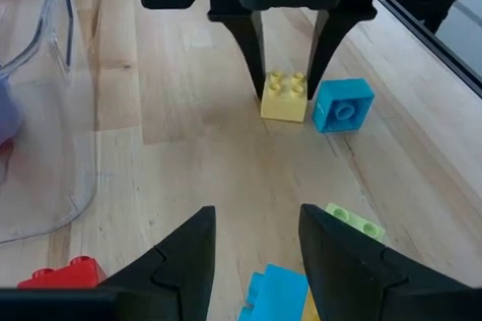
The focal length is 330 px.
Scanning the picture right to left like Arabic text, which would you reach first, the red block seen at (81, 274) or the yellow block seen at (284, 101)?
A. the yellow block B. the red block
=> A
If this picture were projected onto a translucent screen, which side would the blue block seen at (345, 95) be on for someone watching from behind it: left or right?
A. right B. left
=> B
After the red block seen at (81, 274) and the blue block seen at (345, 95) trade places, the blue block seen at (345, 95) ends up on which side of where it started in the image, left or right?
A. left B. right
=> A
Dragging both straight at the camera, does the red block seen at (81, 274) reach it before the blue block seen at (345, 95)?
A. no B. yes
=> B
